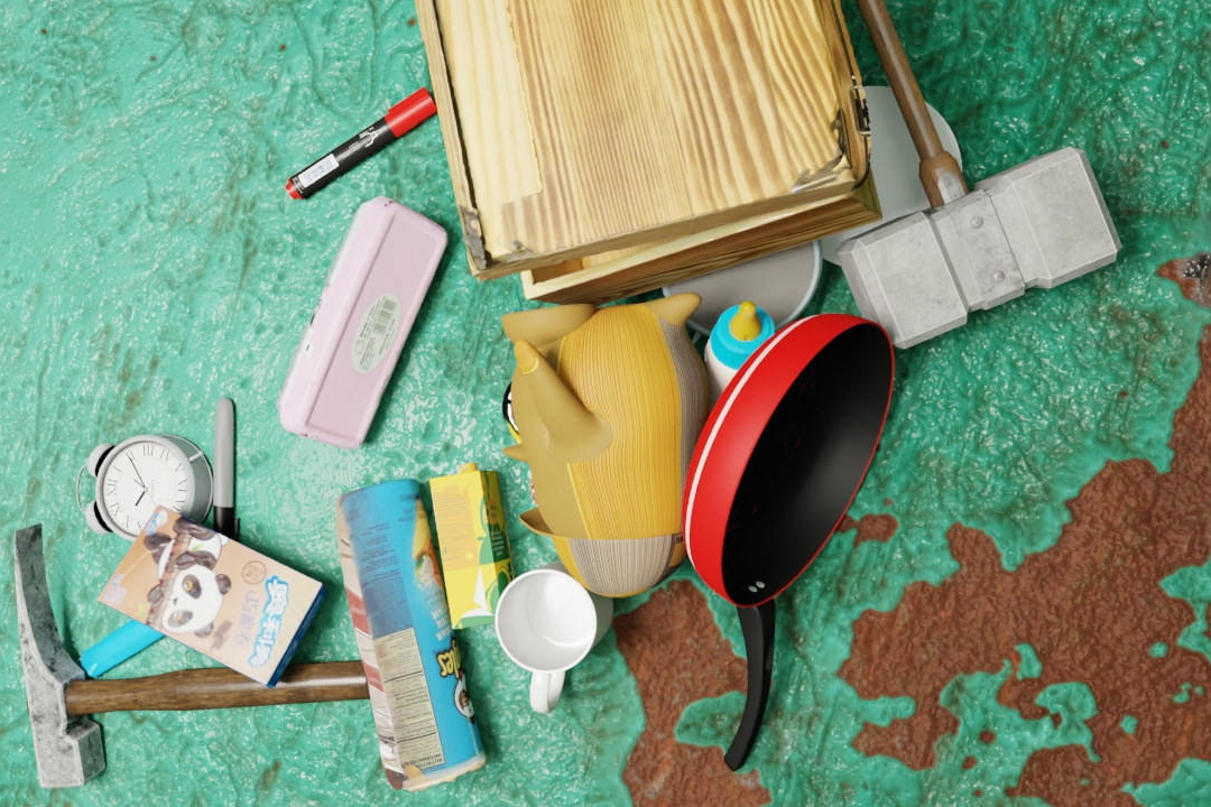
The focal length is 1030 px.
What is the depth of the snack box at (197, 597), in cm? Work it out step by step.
Opposite edges: (125, 555), (301, 640)
Physical size across the view ≈ 15.4 cm
Size in pixels = sqrt((301 - 125)^2 + (640 - 555)^2) = 195 px
Distance = focal length * physical size / size in pixels = 1030 * 15.4 / 195 = 81.3 cm
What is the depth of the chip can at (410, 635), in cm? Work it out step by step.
Opposite edges: (368, 486), (439, 783)
Physical size across the view ≈ 23.9 cm
Size in pixels = sqrt((439 - 368)^2 + (783 - 486)^2) = 305 px
Distance = focal length * physical size / size in pixels = 1030 * 23.9 / 305 = 80.7 cm
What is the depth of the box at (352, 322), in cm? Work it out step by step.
Opposite edges: (408, 207), (310, 438)
Physical size across the view ≈ 20.5 cm
Size in pixels = sqrt((408 - 310)^2 + (438 - 207)^2) = 251 px
Distance = focal length * physical size / size in pixels = 1030 * 20.5 / 251 = 84.1 cm
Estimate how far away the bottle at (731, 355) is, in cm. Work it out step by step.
Opposite edges: (773, 320), (710, 394)
Physical size across the view ≈ 6.9 cm
Size in pixels = sqrt((773 - 710)^2 + (394 - 320)^2) = 97 px
Distance = focal length * physical size / size in pixels = 1030 * 6.9 / 97 = 73.3 cm
